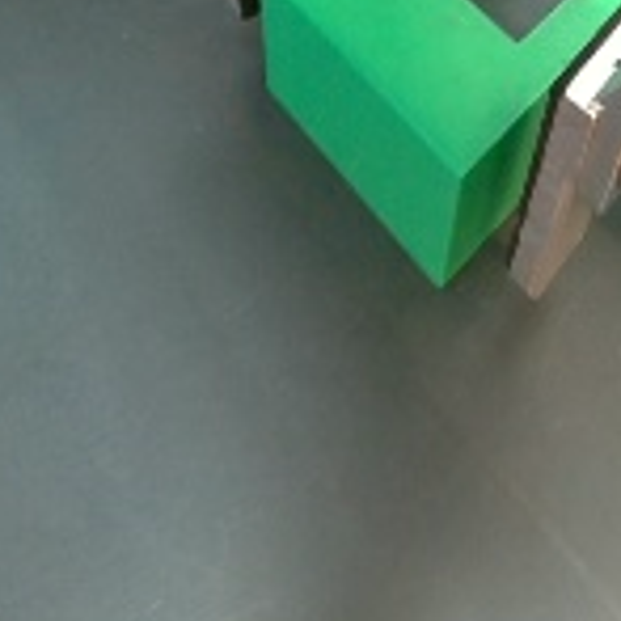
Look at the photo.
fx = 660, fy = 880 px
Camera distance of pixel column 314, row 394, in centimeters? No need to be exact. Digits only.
14
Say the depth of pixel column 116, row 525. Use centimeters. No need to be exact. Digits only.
13
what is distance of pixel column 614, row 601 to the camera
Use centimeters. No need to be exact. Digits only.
12
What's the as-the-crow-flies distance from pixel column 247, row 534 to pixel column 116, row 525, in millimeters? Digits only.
24
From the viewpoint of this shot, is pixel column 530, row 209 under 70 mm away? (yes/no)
No.
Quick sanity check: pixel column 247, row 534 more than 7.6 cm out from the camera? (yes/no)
Yes.
